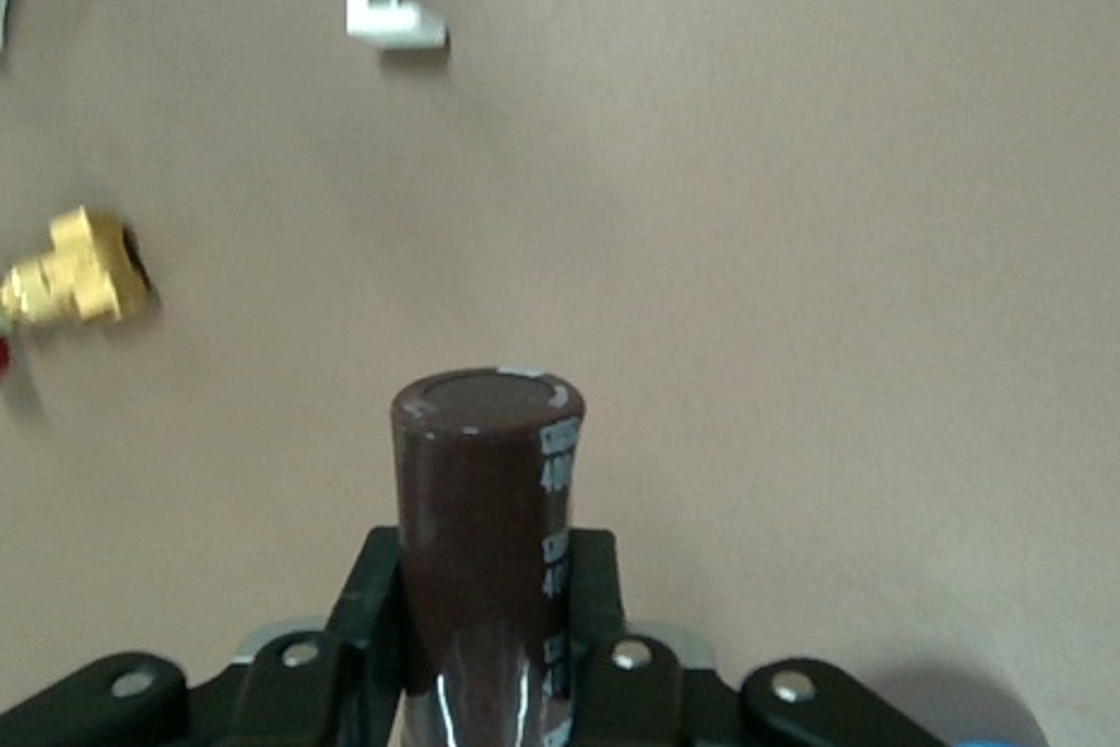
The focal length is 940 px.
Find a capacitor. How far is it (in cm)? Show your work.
Location: (487, 603)
Edge pixels: (403, 587), (569, 587)
Size in pixels = 569 − 403 = 166 px
Actual size ≈ 2.5 cm
Depth = focal length × actual size ÷ size in pixels = 940 × 2.5 ÷ 166 = 14.2 cm
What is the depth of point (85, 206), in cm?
34.4
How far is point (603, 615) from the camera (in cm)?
13.1
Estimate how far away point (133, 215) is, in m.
0.34
